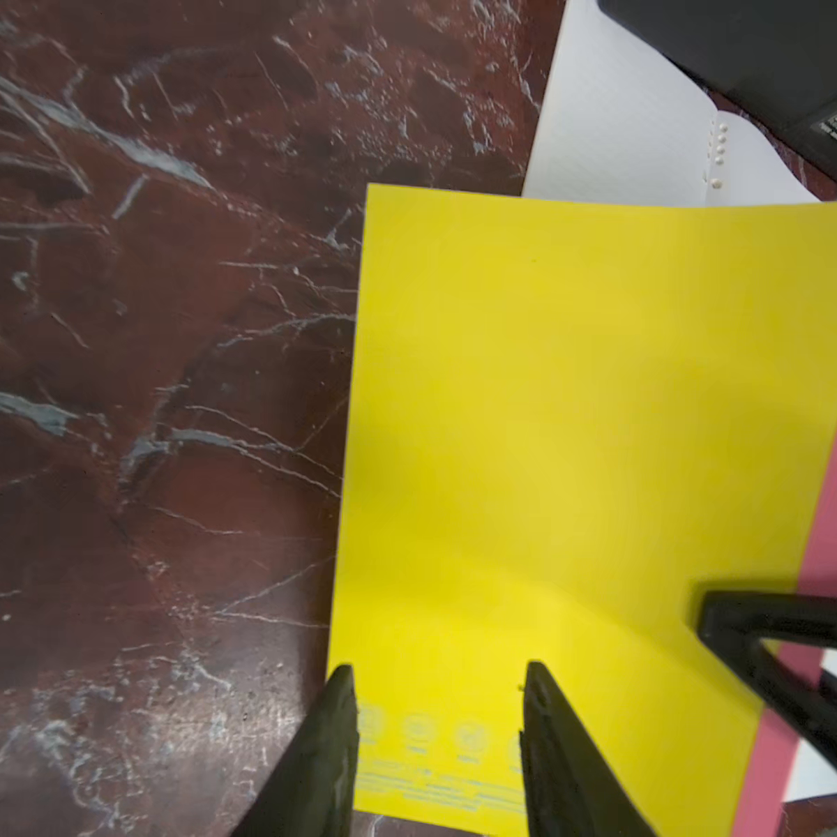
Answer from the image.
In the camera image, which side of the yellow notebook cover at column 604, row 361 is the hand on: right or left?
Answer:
left
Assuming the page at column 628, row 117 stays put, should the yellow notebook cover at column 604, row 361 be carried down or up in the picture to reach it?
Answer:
up
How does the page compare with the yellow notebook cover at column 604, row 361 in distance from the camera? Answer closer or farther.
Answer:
farther
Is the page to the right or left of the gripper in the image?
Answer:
right
